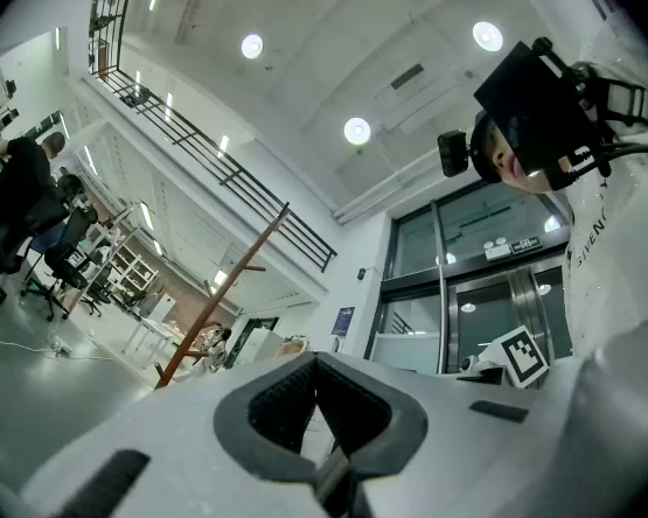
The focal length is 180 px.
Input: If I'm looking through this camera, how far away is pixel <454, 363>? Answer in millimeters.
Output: 1377 mm
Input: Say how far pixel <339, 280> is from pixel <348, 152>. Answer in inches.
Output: 124.5 in
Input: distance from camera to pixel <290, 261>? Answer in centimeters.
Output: 318.0 cm
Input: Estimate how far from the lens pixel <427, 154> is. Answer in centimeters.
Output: 302.7 cm
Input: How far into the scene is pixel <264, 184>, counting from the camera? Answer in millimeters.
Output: 3672 mm
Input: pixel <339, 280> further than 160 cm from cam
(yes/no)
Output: yes
